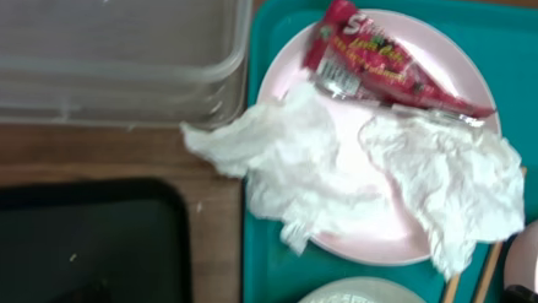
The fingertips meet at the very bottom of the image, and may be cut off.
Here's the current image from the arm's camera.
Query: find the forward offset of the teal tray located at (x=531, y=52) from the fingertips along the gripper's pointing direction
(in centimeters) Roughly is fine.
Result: approx. 28 centimeters
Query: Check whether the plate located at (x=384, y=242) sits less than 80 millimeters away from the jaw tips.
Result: no
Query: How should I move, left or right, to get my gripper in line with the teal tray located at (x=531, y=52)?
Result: right
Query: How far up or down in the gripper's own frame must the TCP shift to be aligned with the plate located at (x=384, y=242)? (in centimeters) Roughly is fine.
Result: down by 10 centimeters
